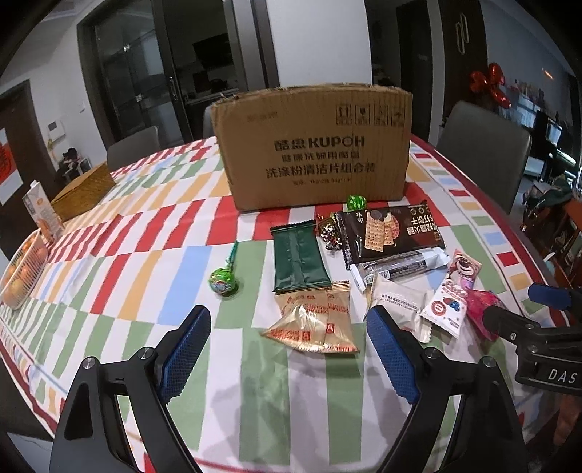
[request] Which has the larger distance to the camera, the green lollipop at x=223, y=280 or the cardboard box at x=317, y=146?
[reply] cardboard box
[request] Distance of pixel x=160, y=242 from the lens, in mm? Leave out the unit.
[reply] 291
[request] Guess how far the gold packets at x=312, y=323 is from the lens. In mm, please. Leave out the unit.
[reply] 143
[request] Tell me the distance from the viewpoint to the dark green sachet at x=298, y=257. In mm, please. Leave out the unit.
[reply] 224
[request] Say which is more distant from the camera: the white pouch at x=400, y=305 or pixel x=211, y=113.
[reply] pixel x=211, y=113
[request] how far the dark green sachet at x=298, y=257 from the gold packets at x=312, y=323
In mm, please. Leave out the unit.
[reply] 91
